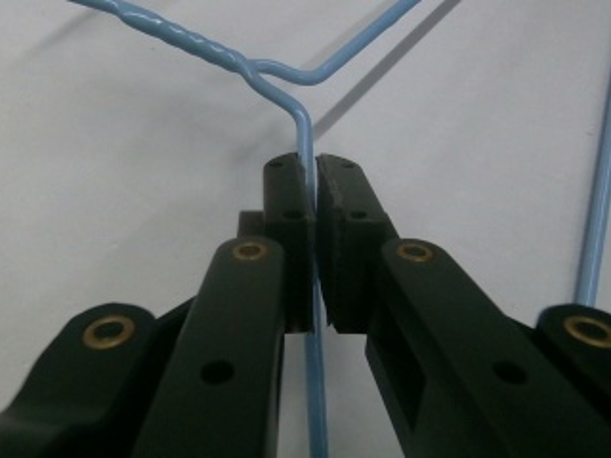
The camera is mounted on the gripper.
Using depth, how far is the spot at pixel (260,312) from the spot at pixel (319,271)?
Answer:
1.4 in.
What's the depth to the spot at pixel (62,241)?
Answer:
4.7 in.
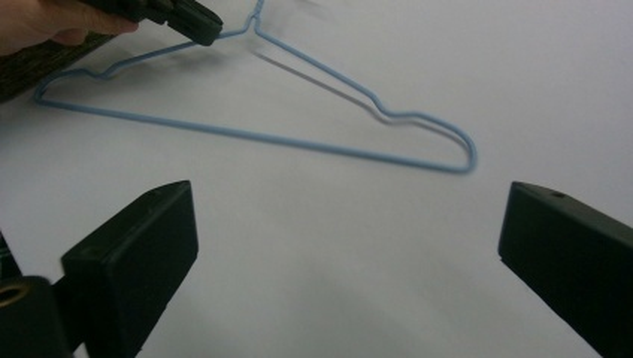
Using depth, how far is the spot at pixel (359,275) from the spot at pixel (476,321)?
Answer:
2.7 in.
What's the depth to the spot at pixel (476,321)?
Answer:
7.0 in.
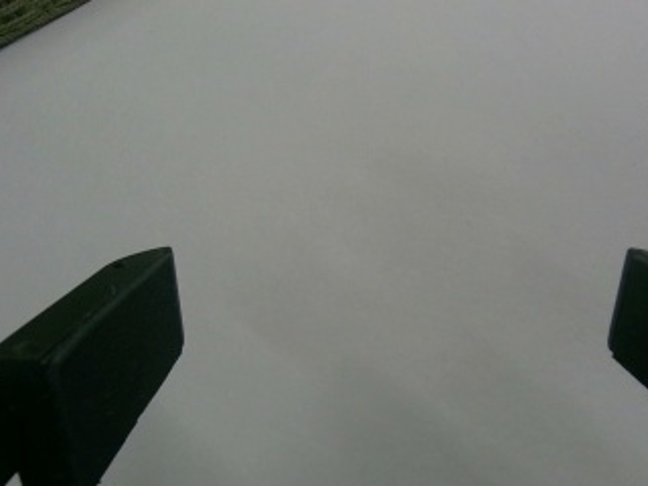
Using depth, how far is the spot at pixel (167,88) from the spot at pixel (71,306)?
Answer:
10.5 in.
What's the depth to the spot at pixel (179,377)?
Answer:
7.5 in.
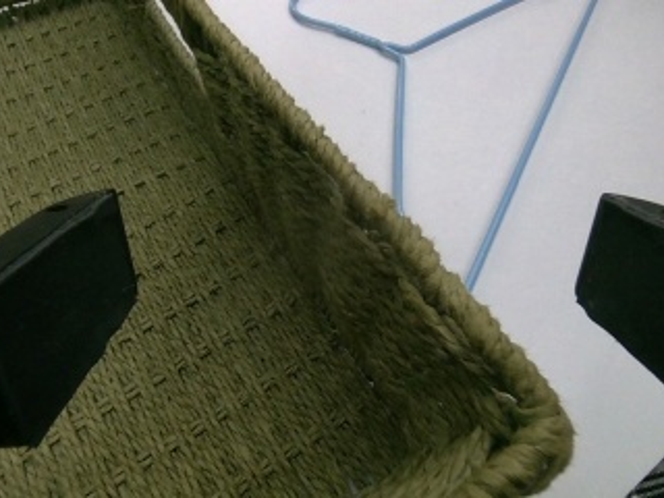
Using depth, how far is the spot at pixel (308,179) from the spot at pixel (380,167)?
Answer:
5.8 in.
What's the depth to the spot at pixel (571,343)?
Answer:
8.3 in.
